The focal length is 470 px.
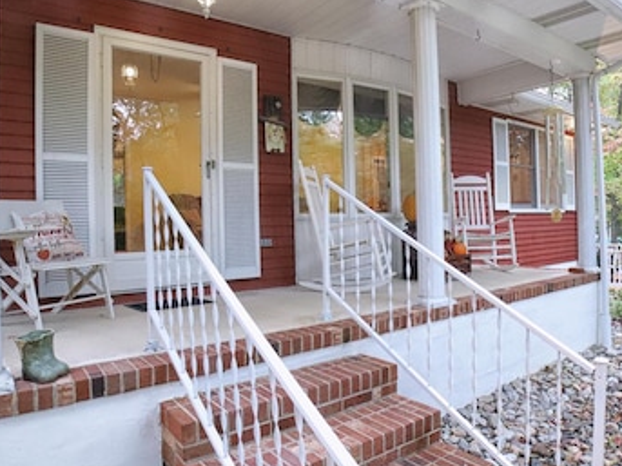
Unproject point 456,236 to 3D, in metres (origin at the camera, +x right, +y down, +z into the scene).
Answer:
(1.75, 0.04, 5.46)

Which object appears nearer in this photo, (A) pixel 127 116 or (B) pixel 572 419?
(B) pixel 572 419

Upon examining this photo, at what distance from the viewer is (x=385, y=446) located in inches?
82.0

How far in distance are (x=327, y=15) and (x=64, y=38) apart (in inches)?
82.4

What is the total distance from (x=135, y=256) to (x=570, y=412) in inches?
139

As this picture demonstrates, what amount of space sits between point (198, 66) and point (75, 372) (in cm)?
293

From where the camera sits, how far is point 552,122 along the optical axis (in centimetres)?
570

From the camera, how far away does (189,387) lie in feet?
6.29

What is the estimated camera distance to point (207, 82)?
415cm

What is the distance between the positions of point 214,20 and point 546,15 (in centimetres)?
287

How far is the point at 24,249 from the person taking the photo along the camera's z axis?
9.92 ft

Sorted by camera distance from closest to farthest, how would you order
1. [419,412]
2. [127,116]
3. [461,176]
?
1. [419,412]
2. [127,116]
3. [461,176]

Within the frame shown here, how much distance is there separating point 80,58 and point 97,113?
0.40 meters

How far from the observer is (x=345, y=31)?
14.8 ft

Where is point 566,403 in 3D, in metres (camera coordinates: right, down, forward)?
(1.93, 1.28, 3.37)

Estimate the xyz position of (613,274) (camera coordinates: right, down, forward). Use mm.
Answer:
(6719, 924, 9858)

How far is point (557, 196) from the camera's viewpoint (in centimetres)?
537

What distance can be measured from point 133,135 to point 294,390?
3.26 m

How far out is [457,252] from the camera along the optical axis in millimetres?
4587

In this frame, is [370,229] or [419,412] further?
[370,229]

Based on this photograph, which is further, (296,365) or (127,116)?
(127,116)

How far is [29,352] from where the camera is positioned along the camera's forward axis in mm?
1965

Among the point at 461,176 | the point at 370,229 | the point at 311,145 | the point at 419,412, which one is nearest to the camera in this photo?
the point at 419,412
